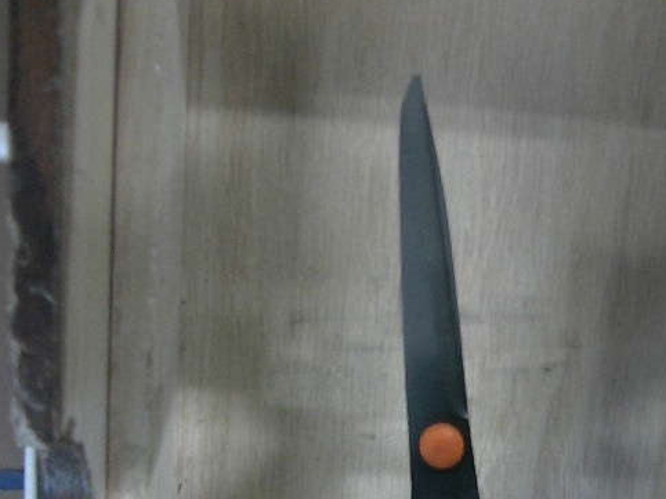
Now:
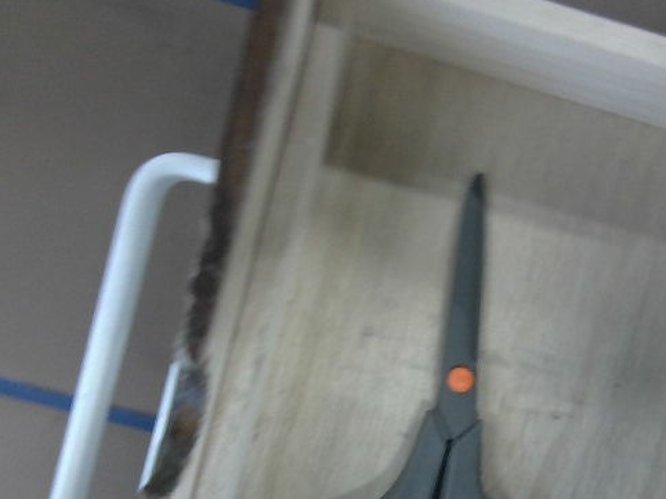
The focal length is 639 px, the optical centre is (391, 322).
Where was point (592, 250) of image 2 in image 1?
[555, 154]
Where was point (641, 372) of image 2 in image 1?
[638, 292]
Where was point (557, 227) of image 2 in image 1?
[508, 132]
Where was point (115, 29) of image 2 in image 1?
out of view
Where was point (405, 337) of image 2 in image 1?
[346, 314]
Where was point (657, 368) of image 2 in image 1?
[655, 283]
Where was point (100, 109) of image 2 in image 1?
out of view
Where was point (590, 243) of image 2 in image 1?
[552, 146]
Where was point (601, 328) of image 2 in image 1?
[583, 249]
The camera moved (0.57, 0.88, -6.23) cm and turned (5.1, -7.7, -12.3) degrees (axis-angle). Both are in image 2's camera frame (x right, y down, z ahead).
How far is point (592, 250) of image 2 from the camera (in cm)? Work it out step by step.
Same point in image 1: (555, 154)
Lens distortion: small
With the camera's turn undone = (555, 154) rotated by (-5.1, 7.7, 12.3) degrees = (674, 256)
Parallax in x = 674 - 592 = 82 px
Pixels from centre = 674 - 391 = 283 px
Depth = (focal length · move right - pixels from centre · move ahead) / parallax = (639 · 0.57 - 283 · (-6.23)) / 82 = (364.23 - (-1763.09)) / 82 = 2127.32 / 82 = 25.9 cm
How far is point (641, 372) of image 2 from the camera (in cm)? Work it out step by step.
Same point in image 1: (638, 292)
Lens distortion: small
With the camera's turn undone = (638, 292) rotated by (-5.1, 7.7, 12.3) degrees = (738, 415)
Parallax in x = 738 - 641 = 97 px
Pixels from centre = 738 - 391 = 347 px
Depth = (focal length · move right - pixels from centre · move ahead) / parallax = (639 · 0.57 - 347 · (-6.23)) / 97 = (364.23 - (-2161.81)) / 97 = 2526.04 / 97 = 26.0 cm
